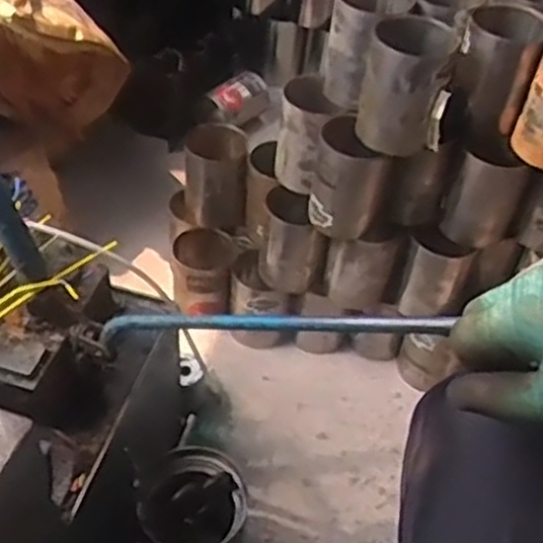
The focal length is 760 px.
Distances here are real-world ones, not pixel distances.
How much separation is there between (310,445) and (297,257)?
0.854 feet

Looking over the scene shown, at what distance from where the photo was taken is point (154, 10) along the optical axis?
144.2 cm

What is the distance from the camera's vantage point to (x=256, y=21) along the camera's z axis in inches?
61.89

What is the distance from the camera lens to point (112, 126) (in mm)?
1507

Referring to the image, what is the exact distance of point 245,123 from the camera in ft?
4.995

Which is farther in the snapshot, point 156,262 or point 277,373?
point 156,262

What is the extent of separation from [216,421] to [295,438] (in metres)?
0.113

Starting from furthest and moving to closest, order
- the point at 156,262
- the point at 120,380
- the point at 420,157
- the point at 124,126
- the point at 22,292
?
the point at 124,126 > the point at 156,262 > the point at 420,157 > the point at 120,380 > the point at 22,292

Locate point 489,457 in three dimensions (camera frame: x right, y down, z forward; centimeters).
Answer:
(13.8, 11.8, 48.9)

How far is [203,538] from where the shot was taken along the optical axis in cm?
94.2

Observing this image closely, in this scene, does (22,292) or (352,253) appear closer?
(22,292)

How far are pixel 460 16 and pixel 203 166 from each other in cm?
40.1

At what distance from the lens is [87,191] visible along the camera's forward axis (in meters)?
1.566

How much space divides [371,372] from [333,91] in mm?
428

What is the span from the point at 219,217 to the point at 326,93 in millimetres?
268

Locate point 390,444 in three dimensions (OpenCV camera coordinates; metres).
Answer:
(0.164, 0.238, 1.056)

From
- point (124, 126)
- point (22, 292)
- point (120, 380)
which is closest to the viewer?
point (22, 292)

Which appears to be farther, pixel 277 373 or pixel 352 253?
pixel 277 373

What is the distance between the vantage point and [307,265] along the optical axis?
1034 mm

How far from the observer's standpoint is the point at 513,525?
48.1 cm

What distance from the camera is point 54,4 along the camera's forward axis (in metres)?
1.041

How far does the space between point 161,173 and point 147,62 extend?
0.212 metres

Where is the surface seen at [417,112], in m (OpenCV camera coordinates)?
(0.162, -0.177, 0.843)
